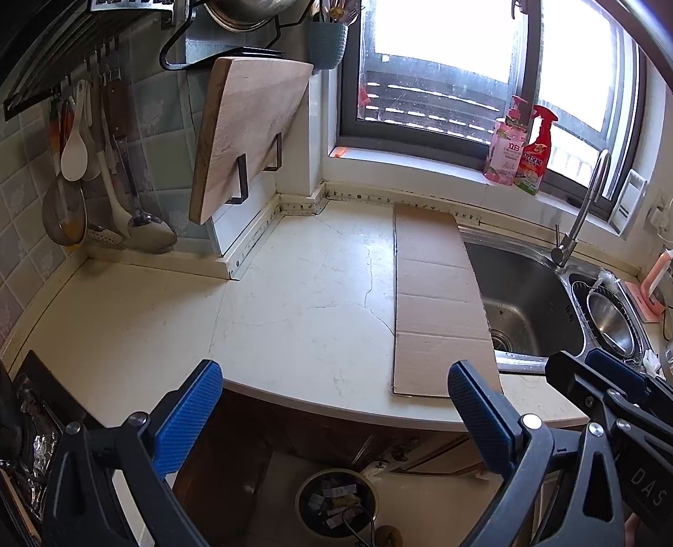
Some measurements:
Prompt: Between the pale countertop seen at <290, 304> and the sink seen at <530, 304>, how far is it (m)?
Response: About 0.680 meters

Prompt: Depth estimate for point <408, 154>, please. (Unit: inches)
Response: About 28.3 inches

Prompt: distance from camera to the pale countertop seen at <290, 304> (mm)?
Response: About 432 millimeters

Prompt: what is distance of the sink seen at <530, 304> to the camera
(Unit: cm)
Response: About 64.1 centimeters

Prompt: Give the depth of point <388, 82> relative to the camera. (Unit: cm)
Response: About 63.7 centimeters

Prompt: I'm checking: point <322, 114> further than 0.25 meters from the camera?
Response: Yes

